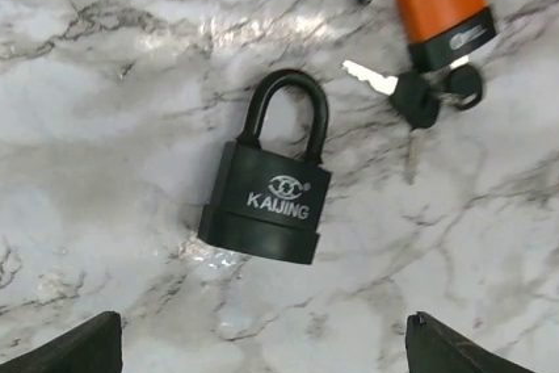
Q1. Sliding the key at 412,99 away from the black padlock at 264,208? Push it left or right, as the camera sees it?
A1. right

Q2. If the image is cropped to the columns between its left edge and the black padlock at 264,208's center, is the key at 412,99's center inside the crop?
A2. no

